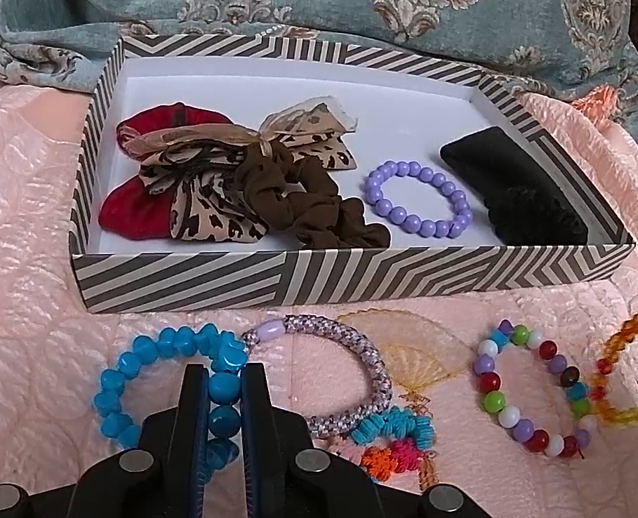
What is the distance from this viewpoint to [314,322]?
0.559 feet

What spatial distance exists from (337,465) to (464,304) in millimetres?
147

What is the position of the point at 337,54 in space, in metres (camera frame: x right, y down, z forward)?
(0.022, -0.168, 0.330)

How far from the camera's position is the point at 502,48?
430 mm

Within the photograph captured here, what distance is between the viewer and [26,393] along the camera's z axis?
122 millimetres

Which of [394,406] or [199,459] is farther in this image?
[394,406]

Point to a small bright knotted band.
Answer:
(396, 440)

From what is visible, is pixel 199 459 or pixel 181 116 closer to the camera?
pixel 199 459

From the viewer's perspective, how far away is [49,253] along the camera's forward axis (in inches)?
6.72

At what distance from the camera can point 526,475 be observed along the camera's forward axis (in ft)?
0.478

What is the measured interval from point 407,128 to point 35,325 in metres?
0.282

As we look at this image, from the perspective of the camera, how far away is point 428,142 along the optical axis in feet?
1.012

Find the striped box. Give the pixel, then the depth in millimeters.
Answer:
[296,277], 166 millimeters

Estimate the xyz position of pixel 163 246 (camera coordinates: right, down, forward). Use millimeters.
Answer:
(-70, -6, 186)

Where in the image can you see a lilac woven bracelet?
(340,361)

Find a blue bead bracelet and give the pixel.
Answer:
(143, 389)

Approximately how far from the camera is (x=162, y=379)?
0.145m

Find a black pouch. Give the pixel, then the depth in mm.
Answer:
(514, 193), 239 mm

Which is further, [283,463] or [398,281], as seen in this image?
[398,281]

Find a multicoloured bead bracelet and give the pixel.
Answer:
[530,389]

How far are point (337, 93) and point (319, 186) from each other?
0.153 metres

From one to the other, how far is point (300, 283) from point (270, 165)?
6.3 cm

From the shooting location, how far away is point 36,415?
0.389 feet
